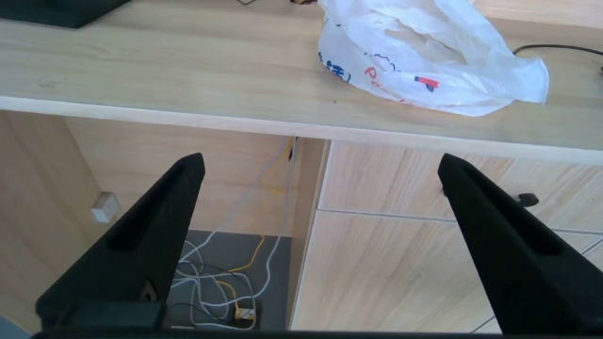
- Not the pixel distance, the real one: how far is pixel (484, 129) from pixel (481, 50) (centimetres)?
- Roughly 13.0 cm.
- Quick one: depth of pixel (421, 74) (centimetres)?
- Pixel (421, 74) sits about 34.2 cm away.
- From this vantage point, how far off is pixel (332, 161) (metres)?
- It's roughly 0.374 m from the lens.
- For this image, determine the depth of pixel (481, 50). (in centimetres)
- I'd estimate 41.7 cm.
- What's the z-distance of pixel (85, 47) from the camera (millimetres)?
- About 428 mm from the camera.
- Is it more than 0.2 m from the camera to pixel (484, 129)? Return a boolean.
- True
